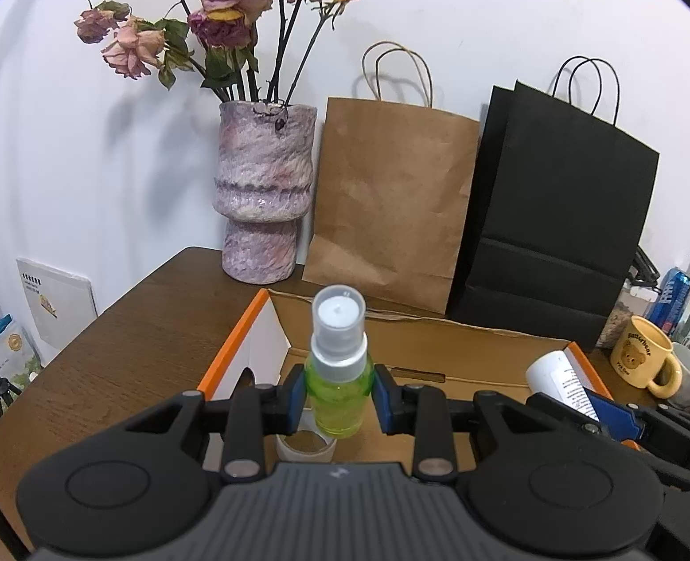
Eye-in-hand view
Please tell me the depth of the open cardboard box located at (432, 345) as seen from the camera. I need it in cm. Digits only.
30.8
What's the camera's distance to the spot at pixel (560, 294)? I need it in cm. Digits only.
38.1
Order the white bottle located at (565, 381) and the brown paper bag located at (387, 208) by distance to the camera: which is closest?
white bottle
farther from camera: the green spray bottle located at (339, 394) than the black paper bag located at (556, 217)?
No
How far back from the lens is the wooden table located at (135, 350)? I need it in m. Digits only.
0.286
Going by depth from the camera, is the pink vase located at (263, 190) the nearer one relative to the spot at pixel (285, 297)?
No
